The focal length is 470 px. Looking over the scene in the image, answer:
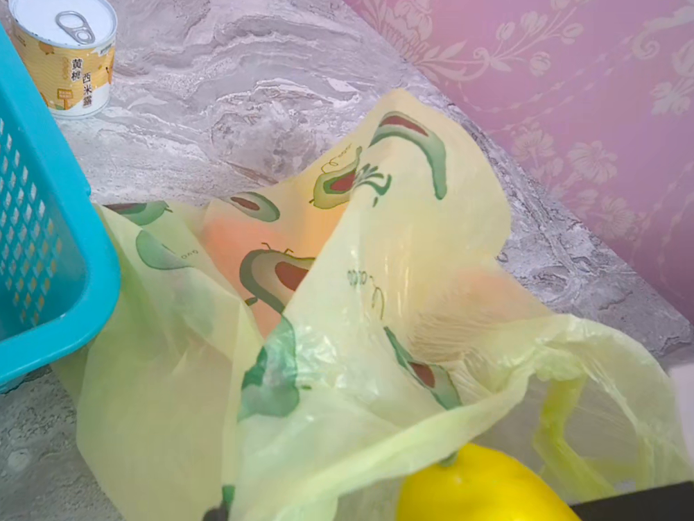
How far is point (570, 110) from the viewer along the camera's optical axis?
61.7cm

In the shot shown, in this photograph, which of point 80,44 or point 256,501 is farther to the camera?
point 80,44

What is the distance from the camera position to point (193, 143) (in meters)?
0.378

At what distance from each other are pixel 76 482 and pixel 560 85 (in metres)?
0.618

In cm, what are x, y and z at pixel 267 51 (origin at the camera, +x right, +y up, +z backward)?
(-8.8, 21.1, -50.1)

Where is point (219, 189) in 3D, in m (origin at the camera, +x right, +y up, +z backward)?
(-0.104, 0.054, -0.366)

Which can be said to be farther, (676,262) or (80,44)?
(676,262)

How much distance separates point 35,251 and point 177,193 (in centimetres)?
15.1

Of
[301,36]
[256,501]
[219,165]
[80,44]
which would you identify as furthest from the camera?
[301,36]

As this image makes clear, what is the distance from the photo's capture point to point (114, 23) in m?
0.322

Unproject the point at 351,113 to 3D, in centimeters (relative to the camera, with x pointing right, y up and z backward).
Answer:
(0.0, 14.4, -50.8)

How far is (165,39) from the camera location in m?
0.435

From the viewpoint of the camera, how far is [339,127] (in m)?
0.485

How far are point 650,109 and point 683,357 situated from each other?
23.7cm

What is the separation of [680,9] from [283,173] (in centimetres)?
41.2

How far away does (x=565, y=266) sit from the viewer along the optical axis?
0.524 meters

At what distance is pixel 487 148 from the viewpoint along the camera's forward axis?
58.8 cm

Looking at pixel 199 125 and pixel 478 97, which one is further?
pixel 478 97

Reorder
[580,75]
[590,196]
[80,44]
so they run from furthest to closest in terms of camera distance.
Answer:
[590,196] > [580,75] > [80,44]

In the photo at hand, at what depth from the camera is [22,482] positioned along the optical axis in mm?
200

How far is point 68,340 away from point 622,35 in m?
0.609

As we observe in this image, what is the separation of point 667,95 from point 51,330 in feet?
2.018

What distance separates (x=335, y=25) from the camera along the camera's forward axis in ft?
1.963
